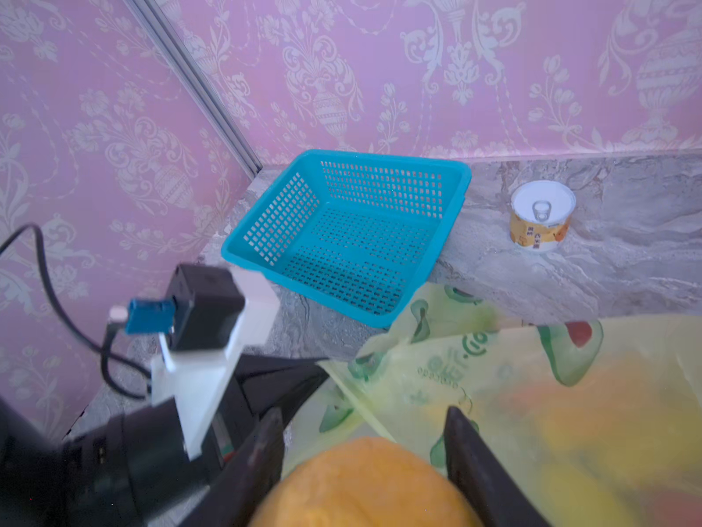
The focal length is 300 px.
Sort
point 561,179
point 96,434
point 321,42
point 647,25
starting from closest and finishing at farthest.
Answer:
point 96,434, point 647,25, point 561,179, point 321,42

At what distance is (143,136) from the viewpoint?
0.651 metres

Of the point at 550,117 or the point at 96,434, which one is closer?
the point at 96,434

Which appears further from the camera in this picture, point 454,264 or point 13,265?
point 13,265

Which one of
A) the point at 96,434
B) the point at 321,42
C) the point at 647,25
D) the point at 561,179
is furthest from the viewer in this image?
the point at 321,42

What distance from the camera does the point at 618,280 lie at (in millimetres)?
356

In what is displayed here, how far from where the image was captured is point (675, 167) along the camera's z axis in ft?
1.340

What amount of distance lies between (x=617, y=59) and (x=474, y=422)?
492mm

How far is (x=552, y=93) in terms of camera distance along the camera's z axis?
0.448 m

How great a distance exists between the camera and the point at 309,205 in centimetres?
61.9

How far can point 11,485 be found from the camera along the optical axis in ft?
0.382

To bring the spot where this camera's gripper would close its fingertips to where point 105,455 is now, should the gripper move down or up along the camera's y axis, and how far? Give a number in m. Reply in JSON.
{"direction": "down", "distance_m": 0.045}

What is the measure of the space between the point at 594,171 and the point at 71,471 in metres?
0.651

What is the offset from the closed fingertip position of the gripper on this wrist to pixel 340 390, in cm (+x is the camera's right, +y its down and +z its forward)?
(-1.0, 4.7, 14.5)

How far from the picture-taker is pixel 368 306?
46.0 cm

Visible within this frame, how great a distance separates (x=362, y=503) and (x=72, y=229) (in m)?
0.735

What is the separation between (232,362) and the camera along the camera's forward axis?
15.5cm

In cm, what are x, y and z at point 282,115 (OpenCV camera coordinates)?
(-16.1, -33.2, 70.8)

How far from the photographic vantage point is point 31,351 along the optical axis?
54.4 cm

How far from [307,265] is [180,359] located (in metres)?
0.418

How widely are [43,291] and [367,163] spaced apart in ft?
2.013

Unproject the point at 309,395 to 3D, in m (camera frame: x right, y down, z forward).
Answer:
(-0.032, 0.097, 0.237)

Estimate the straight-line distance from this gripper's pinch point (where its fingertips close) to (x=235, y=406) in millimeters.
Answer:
116

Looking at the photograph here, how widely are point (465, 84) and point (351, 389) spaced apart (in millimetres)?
496

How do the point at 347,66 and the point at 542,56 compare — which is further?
the point at 347,66

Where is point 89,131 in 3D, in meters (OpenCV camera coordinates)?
(-0.494, -0.235, 0.574)

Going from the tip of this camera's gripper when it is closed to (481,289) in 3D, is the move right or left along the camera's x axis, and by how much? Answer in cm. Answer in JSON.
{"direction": "right", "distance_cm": 18.4}
